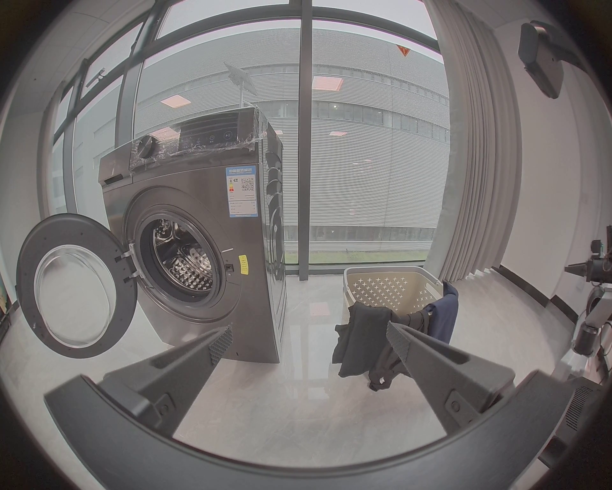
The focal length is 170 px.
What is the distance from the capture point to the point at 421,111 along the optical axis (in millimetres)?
837

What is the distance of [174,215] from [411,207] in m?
1.417

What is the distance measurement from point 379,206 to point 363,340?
0.993 meters

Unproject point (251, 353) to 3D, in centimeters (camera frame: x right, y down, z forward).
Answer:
(-20.6, 41.4, 54.3)

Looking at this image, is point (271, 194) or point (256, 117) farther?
point (271, 194)

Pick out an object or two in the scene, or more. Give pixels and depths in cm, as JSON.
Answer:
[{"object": "washing machine", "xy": [245, 300], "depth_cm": 44.1}]

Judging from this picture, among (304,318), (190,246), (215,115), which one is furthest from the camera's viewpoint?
(304,318)

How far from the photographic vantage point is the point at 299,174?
0.910m

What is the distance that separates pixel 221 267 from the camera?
0.410m

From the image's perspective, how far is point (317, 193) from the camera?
43.63 inches

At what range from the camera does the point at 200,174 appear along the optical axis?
31.4cm

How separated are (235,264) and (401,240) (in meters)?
1.297

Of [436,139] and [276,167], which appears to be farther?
[436,139]

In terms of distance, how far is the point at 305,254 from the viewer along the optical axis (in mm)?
1101

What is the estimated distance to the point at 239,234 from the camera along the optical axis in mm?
367

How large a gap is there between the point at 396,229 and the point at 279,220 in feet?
3.393

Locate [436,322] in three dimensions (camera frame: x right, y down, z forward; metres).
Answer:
(0.409, 0.244, 0.401)

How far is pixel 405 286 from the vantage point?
2.182 feet
